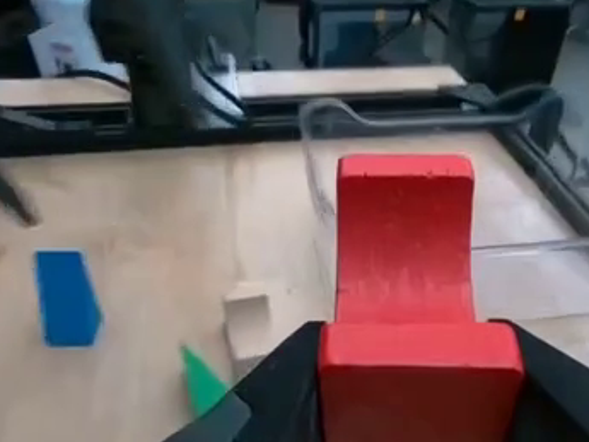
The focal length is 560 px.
<question>Do you know how wide the blue block @ (65, 299) is? I need it in m. Use a full sentence.</question>
<answer>The physical width of the blue block @ (65, 299) comes out to 0.033 metres.</answer>
